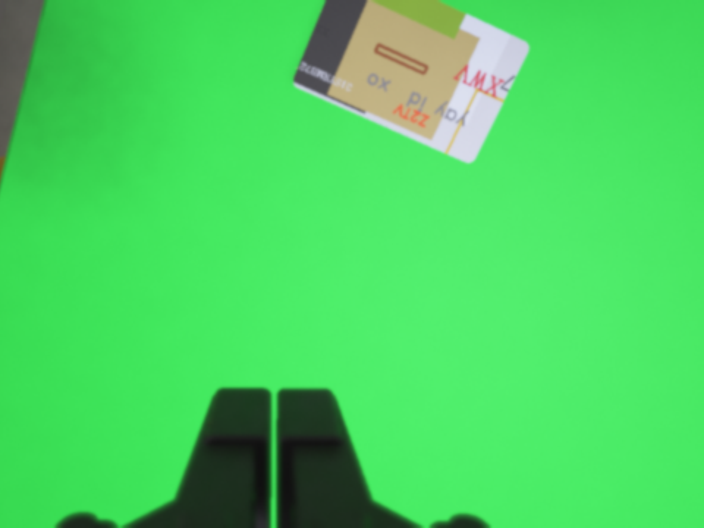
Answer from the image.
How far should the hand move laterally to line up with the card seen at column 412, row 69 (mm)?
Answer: 58 mm to the right
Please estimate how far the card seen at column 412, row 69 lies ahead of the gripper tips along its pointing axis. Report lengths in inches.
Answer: about 6.6 in
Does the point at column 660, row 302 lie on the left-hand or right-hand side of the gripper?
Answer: right
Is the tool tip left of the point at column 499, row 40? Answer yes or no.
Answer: yes
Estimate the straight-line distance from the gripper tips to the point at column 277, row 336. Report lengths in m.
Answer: about 0.177 m
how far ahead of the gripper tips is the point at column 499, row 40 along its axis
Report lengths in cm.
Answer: about 16.8 cm
